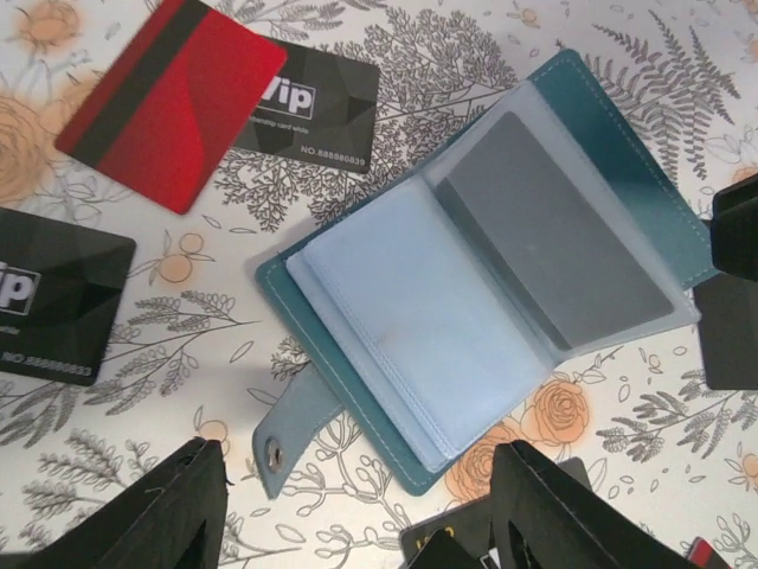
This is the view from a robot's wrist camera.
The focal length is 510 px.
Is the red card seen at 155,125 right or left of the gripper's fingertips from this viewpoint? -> left
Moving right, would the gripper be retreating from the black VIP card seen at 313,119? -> yes
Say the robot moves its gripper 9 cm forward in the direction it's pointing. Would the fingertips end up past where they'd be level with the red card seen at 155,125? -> no
